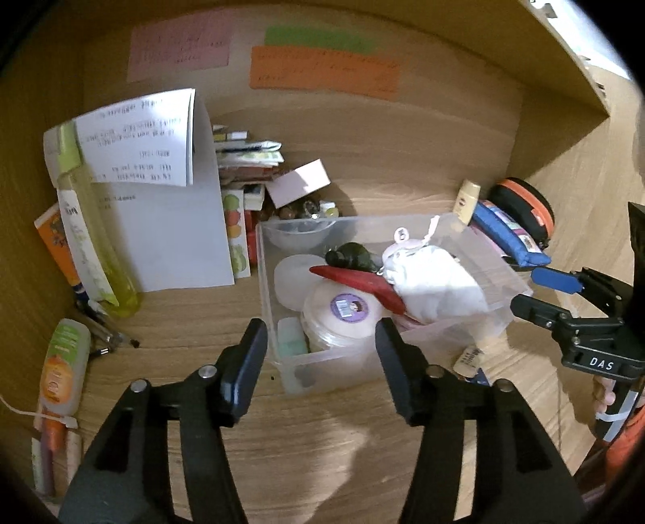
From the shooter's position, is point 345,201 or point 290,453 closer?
point 290,453

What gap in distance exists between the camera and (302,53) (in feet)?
0.778

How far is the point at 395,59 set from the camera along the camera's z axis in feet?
0.851

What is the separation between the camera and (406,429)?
0.529 feet

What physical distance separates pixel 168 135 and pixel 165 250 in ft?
0.465

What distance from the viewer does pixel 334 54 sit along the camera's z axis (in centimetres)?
24.5

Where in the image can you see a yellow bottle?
(93, 242)

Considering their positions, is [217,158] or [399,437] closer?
[399,437]

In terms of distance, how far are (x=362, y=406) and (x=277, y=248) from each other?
0.613ft

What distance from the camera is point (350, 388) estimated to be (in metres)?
0.192

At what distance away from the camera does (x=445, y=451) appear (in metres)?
0.041

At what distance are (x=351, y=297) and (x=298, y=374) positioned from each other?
71 millimetres

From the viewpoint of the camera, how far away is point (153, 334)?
207 mm

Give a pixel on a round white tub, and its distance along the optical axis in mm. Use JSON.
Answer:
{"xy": [343, 315], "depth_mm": 174}

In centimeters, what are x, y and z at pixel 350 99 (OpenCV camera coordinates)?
(3.9, -22.5, 29.2)

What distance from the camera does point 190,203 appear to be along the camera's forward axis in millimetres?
208

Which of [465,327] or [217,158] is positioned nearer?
[465,327]

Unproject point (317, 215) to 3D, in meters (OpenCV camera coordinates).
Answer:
(-0.007, -0.055, 0.299)

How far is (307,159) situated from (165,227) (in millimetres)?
216
